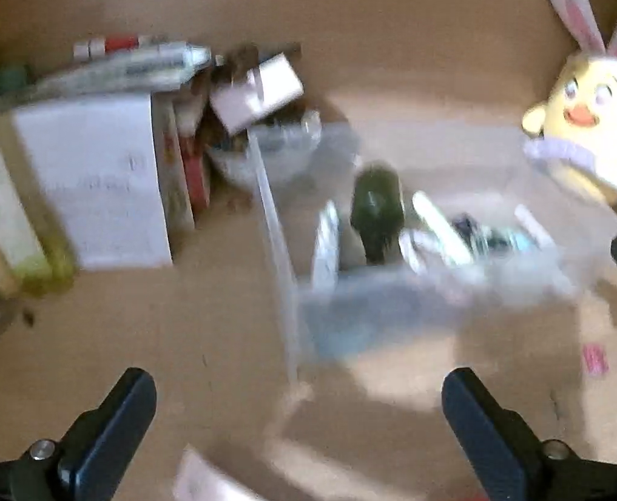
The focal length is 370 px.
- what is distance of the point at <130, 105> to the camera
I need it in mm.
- 194 millimeters.
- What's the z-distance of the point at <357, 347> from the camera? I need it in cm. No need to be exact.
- 21 centimeters or so.
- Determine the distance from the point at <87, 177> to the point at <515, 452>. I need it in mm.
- It comes to 270 millimeters.
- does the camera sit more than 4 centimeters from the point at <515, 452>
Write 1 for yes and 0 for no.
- 1
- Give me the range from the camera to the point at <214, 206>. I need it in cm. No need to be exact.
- It's roughly 33 centimeters from the lens.
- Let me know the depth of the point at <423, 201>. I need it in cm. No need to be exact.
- It's roughly 30 centimeters from the lens.
